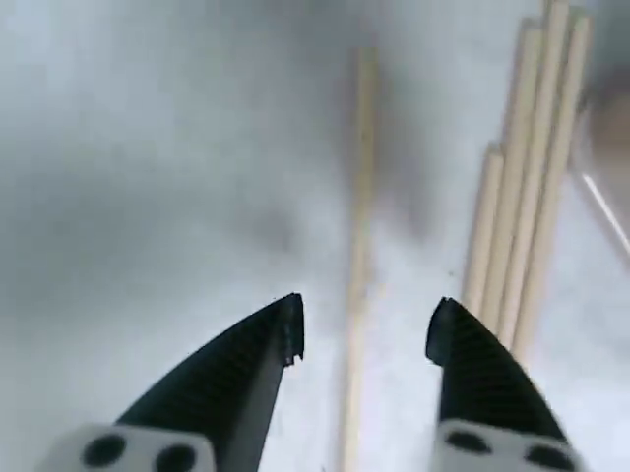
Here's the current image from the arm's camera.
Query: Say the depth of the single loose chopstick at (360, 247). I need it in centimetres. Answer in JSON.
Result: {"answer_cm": 16.5}
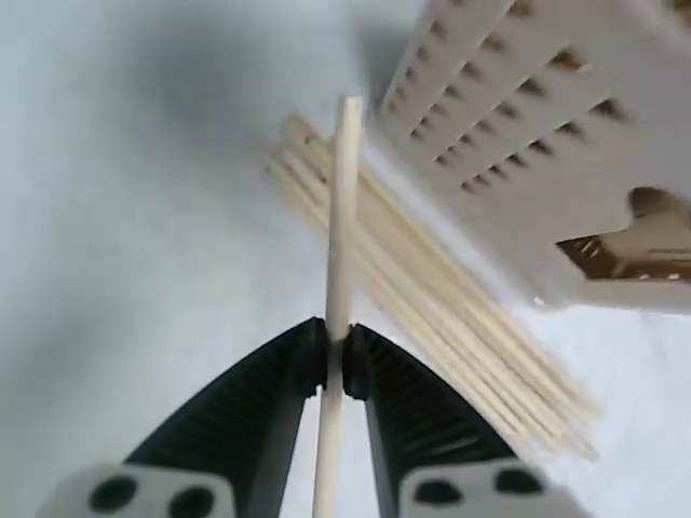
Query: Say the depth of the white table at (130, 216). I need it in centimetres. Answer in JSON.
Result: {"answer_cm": 21.8}
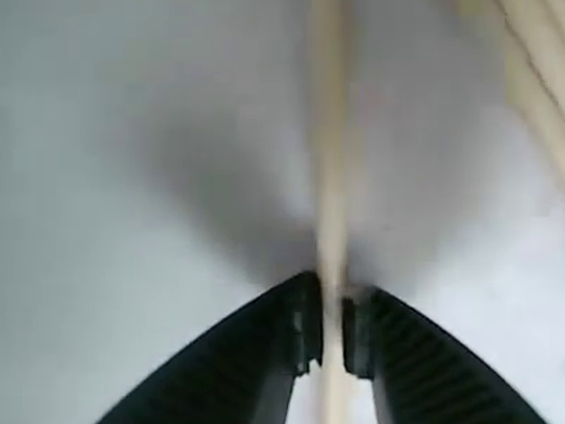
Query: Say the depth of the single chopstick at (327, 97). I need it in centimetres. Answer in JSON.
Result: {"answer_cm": 12.4}
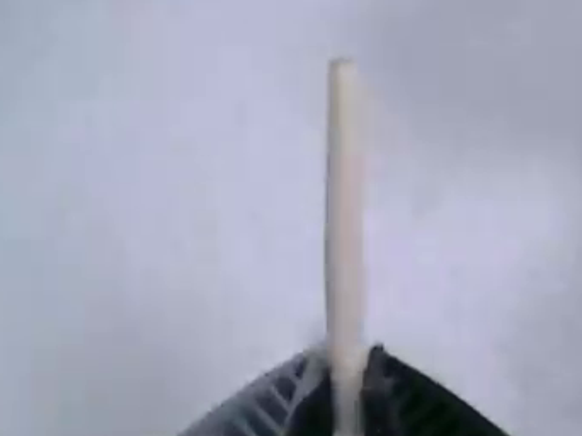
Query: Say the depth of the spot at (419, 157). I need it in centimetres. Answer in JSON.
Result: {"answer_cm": 27.9}
